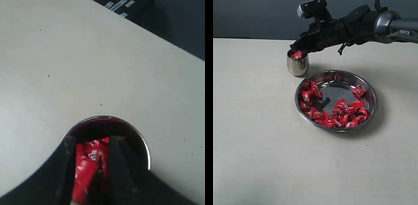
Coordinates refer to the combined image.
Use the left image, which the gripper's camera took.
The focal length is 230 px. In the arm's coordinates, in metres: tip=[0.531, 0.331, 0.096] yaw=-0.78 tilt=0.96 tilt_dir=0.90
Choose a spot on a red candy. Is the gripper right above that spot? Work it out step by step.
Red candy: at (86, 171)
Where the gripper would land: (100, 169)
Gap right in the picture ≈ -0.009 m
Gap up in the picture ≈ -0.001 m
Picture right, in the arm's axes = (cos(yaw), sin(yaw)) = (cos(-0.78), sin(-0.78)) = (0.711, -0.703)
Picture up, in the arm's axes = (-sin(yaw), cos(yaw)) = (0.703, 0.711)
Move = gap right × picture right + gap up × picture up = -0.009 × (0.711, -0.703) + (-0.001) × (0.703, 0.711) = (-0.007, 0.006) m
New position = tip + move = (0.531, 0.331) + (-0.007, 0.006) = (0.524, 0.337) m
Distance to move = √((-0.007)² + 0.006²) = 0.009 m
Lined up (within 0.02 m)? 0.009 < 0.02, so yes
